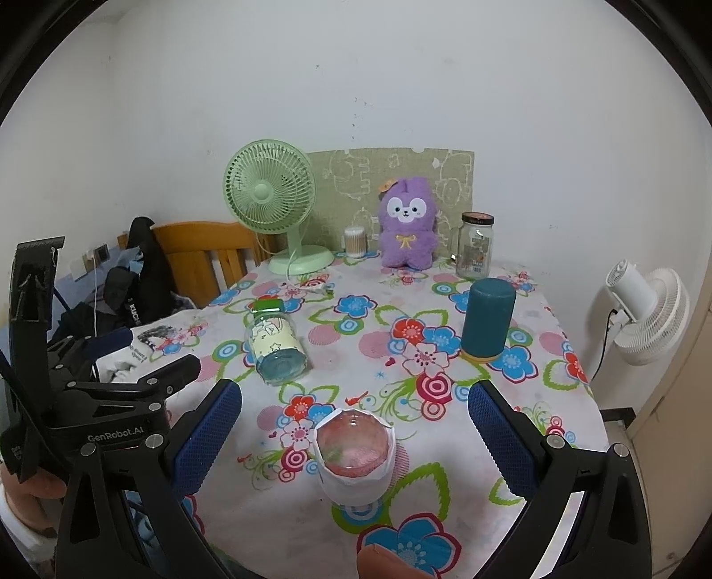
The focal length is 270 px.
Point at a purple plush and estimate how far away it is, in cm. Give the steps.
Pixel: (406, 212)
Edge pixels: (380, 225), (434, 223)
Size in pixels = sqrt((434 - 380)^2 + (225 - 223)^2) = 54 px
Actual size ≈ 12.7 cm
Depth = focal length * actual size / size in pixels = 270 * 12.7 / 54 = 63.5 cm
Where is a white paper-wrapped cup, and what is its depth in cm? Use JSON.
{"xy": [349, 491], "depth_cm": 17.1}
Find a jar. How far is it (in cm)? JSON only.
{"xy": [471, 240], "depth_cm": 52.5}
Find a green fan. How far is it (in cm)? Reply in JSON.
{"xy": [268, 184], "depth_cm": 50.4}
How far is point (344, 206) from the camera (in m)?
0.708
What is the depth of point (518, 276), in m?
0.572
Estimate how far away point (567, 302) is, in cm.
64.1
